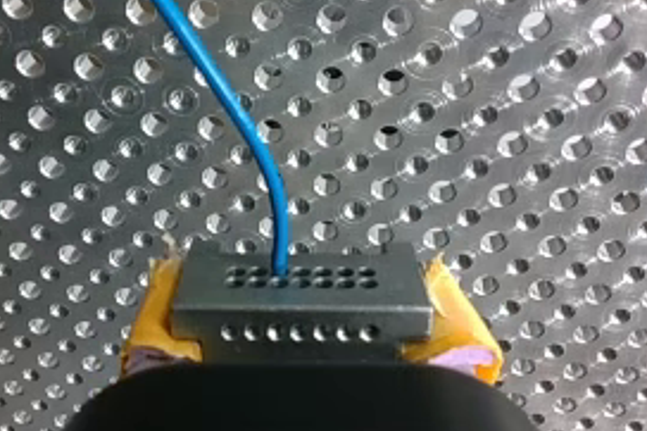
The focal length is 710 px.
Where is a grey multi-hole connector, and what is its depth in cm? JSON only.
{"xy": [334, 313], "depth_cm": 11.2}
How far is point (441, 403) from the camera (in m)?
0.077
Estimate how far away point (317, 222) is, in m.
0.261
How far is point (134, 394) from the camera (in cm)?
7.9
